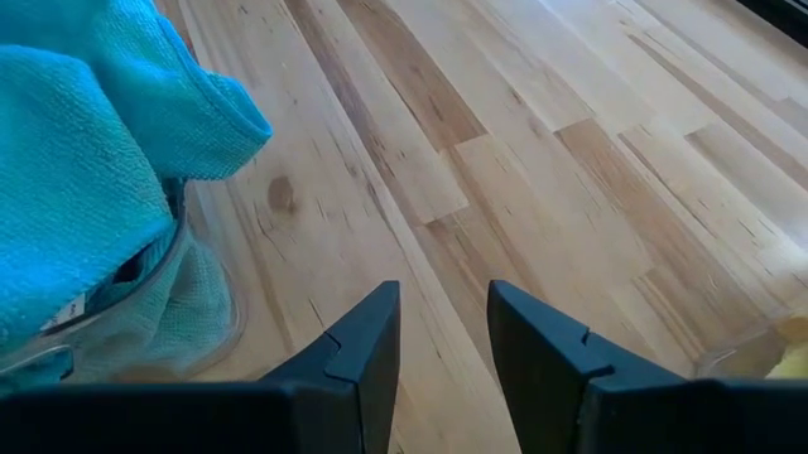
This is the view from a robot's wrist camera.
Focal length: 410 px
Q1. For reaching the small white sewn tag at (71, 310), does the cloth at (124, 120) go up or down in the picture?
A1. down

Q2. Left or right: which lateral move takes the gripper toward the small white sewn tag at (71, 310)?
A2. left

Q3. Determine whether the gripper lies to the right or left of the cloth at (124, 120) in image coordinates.
A3. right

